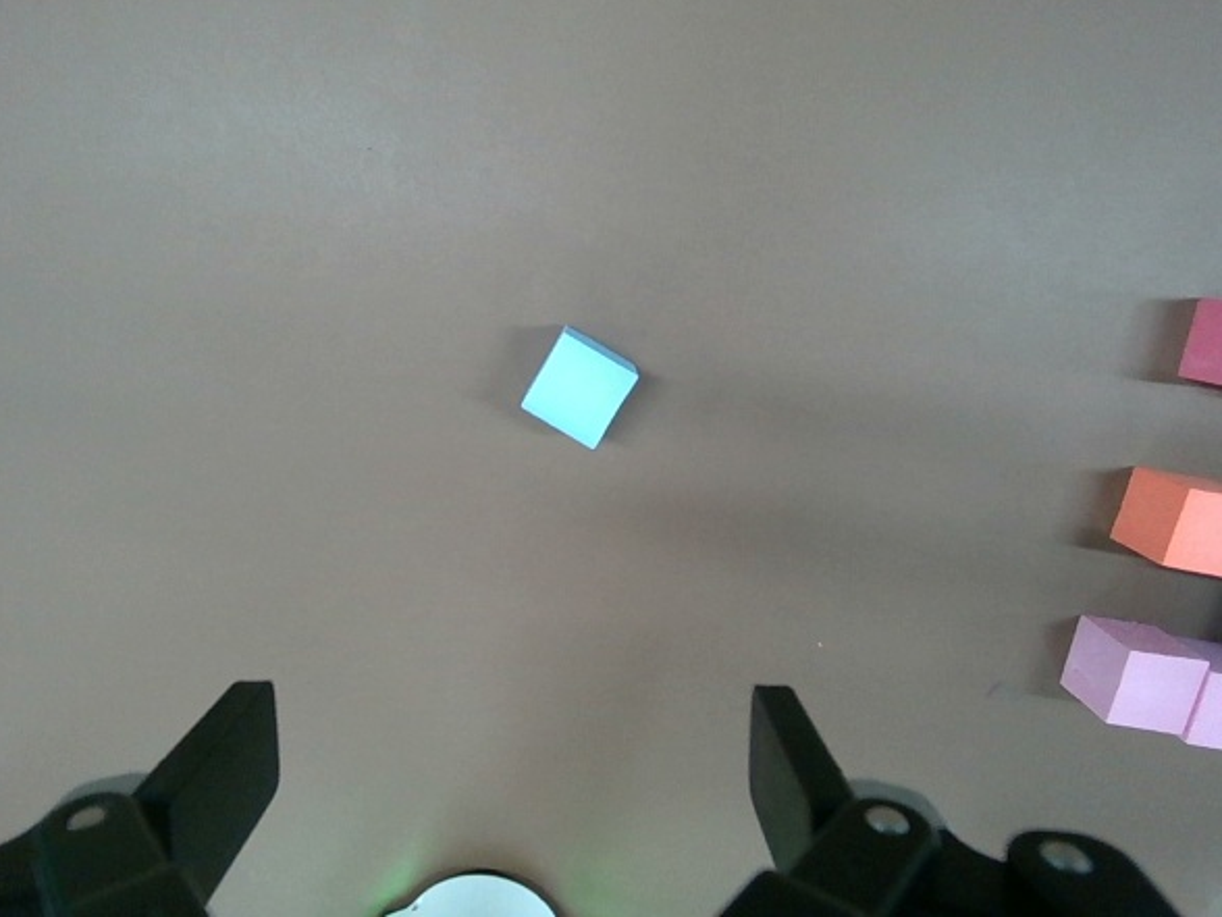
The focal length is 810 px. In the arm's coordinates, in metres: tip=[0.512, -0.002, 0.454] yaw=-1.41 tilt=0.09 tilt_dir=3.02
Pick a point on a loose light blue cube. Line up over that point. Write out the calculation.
Loose light blue cube: pixel (582, 385)
Where the gripper would land: (562, 417)
Error right in the image ≈ 0.015 m
Error up in the image ≈ 0.022 m
Image right, in the arm's axes = (cos(yaw), sin(yaw)) = (cos(-1.41), sin(-1.41)) = (0.160, -0.987)
Image up, in the arm's axes = (-sin(yaw), cos(yaw)) = (0.987, 0.160)
Move = error right · image right + error up · image up = 0.015 · (0.160, -0.987) + 0.022 · (0.987, 0.160) = (0.024, -0.011) m
Goal = tip + move = (0.512, -0.002) + (0.024, -0.011) = (0.536, -0.013) m
Length of the move = √(0.024² + (-0.011)²) = 0.026 m
Lined up already (within 0.02 m)? 0.026 ≥ 0.02, so no
